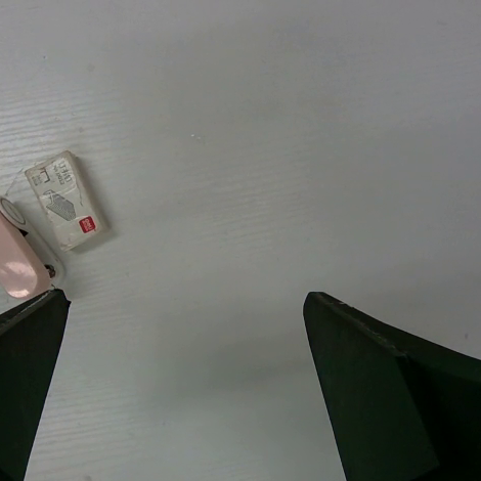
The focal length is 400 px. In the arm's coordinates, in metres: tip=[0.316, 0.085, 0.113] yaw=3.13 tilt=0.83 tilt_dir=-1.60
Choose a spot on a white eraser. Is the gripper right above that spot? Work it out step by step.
White eraser: at (55, 179)
Spot straight below the gripper: (181, 270)
Offset right in the image: about -0.076 m
Offset up in the image: about 0.057 m
Image right, in the arm's axes = (cos(yaw), sin(yaw)) = (cos(3.13), sin(3.13)) = (-1.000, 0.012)
Image up, in the arm's axes = (-sin(yaw), cos(yaw)) = (-0.012, -1.000)
Move = offset right * image right + offset up * image up = -0.076 * (-1.000, 0.012) + 0.057 * (-0.012, -1.000) = (0.075, -0.058) m
Goal = tip + move = (0.316, 0.085) + (0.075, -0.058) = (0.391, 0.027) m
Length of the move = sqrt(0.075^2 + (-0.058)^2) = 0.095 m
Lined up (within 0.02 m)? 0.095 >= 0.02, so no
